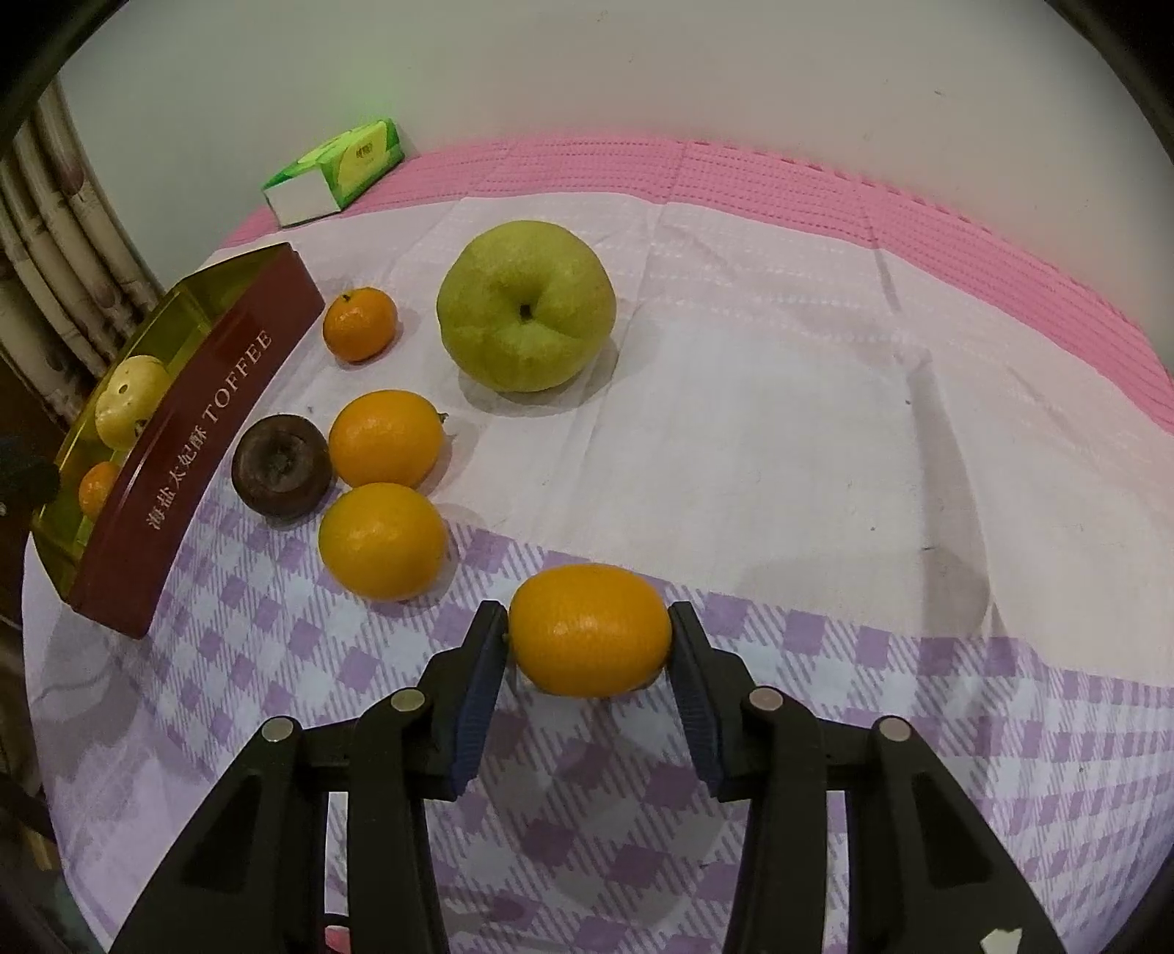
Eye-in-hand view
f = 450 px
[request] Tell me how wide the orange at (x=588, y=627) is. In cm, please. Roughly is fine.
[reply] 4
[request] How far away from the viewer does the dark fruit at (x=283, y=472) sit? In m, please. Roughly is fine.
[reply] 0.14
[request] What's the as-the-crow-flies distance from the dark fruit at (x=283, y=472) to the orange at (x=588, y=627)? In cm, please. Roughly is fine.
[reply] 13
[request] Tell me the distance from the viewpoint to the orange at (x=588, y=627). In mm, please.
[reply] 98
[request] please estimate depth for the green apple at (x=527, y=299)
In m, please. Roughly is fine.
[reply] 0.14
